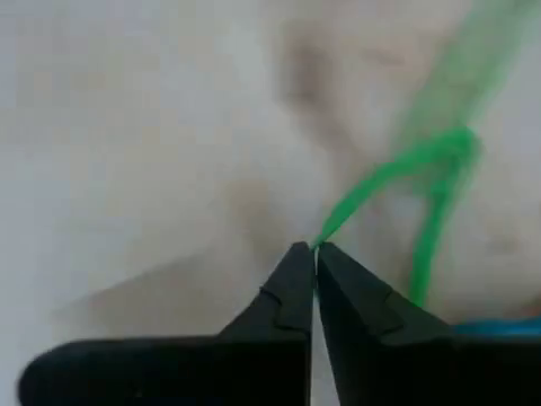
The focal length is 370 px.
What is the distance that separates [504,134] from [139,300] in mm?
133

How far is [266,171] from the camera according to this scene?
0.392 ft

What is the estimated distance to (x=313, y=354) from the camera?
119 mm

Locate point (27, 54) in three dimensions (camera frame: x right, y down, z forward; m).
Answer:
(-0.078, -0.048, 0.119)

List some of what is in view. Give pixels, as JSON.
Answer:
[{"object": "green rubber band", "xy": [438, 158]}]

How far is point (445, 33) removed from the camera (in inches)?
4.72

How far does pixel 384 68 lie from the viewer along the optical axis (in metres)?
0.120

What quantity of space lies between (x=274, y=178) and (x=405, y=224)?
1.81 inches

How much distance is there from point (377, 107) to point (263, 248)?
60 millimetres

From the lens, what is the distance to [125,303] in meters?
0.119

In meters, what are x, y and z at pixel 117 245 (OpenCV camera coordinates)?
(-0.049, 0.014, 0.119)

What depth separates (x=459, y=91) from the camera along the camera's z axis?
0.393ft

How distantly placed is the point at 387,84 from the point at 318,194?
44 mm

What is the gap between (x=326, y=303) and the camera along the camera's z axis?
92 millimetres

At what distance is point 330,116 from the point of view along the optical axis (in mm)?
120
